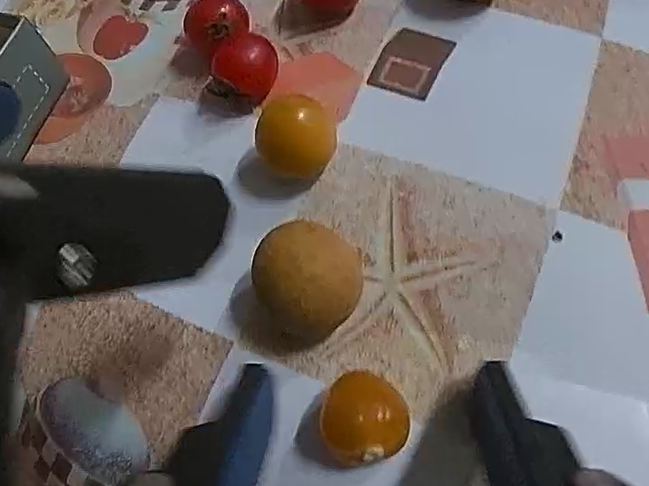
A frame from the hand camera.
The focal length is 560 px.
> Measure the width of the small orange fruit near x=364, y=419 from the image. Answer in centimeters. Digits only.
2.0
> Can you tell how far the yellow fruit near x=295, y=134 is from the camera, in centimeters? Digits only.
14.0
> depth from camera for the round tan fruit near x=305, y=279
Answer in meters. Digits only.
0.124
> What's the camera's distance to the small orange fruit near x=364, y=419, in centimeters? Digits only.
11.4
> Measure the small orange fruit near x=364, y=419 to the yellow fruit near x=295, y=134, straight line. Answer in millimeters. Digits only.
72
